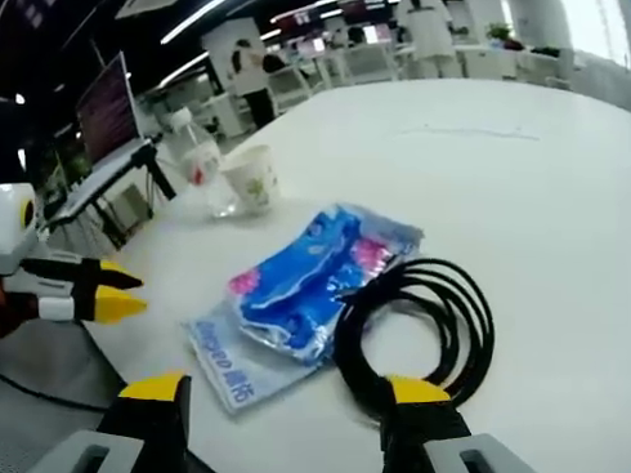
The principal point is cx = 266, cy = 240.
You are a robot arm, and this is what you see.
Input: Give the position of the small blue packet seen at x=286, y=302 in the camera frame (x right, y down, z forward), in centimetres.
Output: [0.7, 4.0, 20.4]
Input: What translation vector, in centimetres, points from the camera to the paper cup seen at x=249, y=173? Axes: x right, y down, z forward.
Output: [-3.6, -9.7, 34.0]
